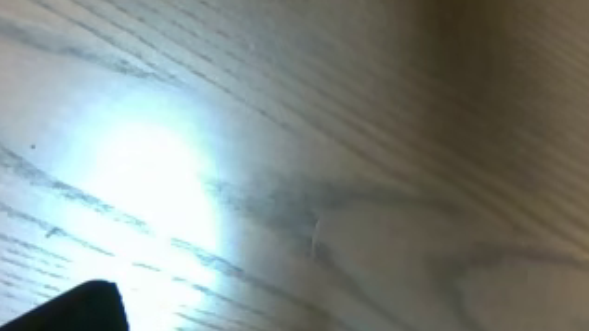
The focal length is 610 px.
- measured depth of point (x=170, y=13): 10.4 inches
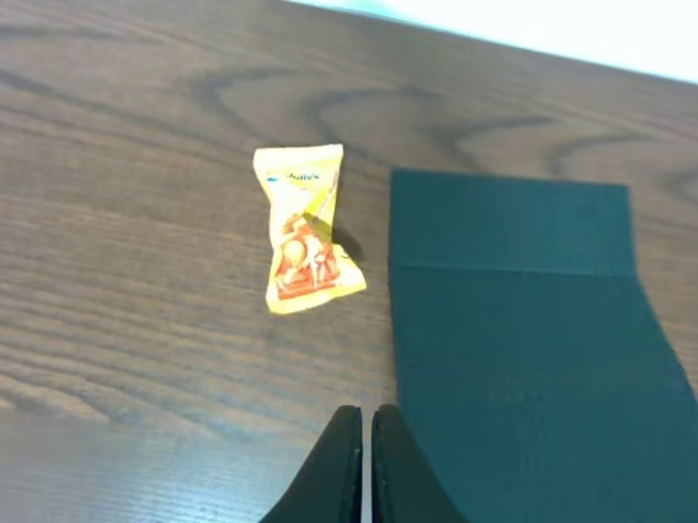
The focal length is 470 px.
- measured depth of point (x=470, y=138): 15.3 inches
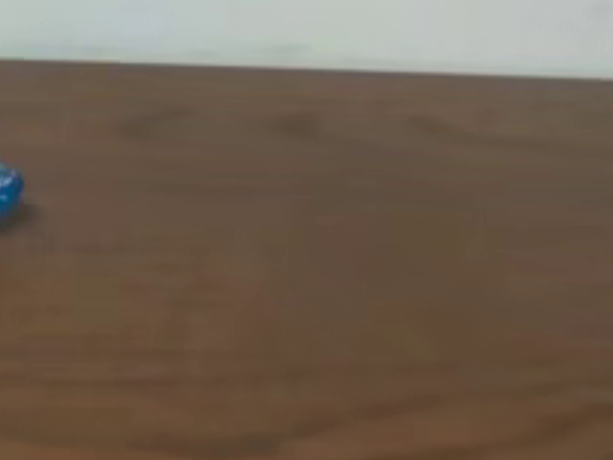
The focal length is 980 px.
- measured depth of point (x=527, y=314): 16.8 inches
